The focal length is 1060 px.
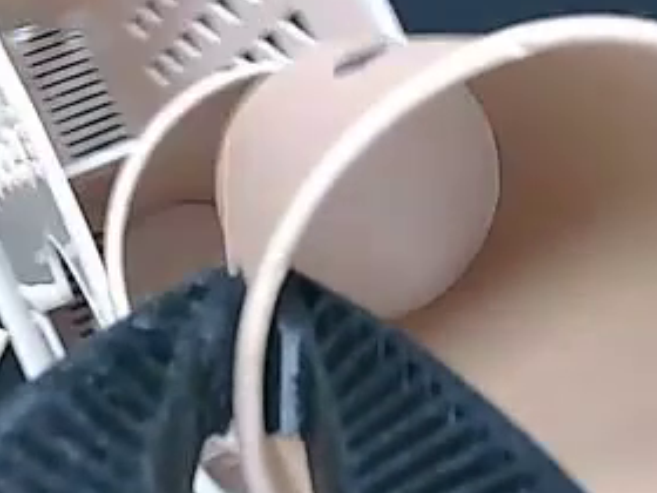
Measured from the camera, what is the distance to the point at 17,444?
101 millimetres

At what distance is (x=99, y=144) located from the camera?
37.1 centimetres

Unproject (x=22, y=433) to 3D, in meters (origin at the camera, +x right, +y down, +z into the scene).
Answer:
(-0.029, 0.017, 0.102)

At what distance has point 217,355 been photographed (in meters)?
0.12

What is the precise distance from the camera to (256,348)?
0.13 m

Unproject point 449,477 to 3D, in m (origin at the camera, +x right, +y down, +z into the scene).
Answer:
(0.011, 0.021, 0.102)

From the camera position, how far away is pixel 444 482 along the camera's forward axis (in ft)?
0.33

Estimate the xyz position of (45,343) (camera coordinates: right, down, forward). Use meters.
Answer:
(-0.088, 0.030, 0.335)

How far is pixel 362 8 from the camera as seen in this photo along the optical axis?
24.8 centimetres

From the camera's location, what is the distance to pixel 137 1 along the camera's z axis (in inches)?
13.38

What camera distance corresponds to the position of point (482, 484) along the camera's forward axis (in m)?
0.10

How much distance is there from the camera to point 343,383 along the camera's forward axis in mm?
115
